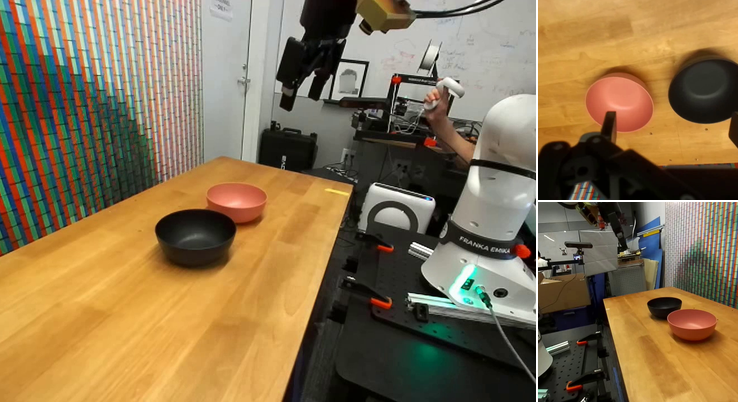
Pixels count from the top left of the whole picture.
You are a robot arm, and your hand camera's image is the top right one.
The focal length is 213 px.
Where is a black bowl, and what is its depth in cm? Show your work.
Pixel: (709, 89)
Edges: (710, 58), (710, 123)
Size in pixels = 123 − 58 = 65 px
Actual size ≈ 15.8 cm
Depth = focal length × actual size ÷ size in pixels = 213 × 15.8 ÷ 65 = 51.8 cm
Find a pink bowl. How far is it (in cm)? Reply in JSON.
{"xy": [621, 97], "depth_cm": 57.6}
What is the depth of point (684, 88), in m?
0.528
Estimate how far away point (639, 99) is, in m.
0.565
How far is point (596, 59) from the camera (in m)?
0.526
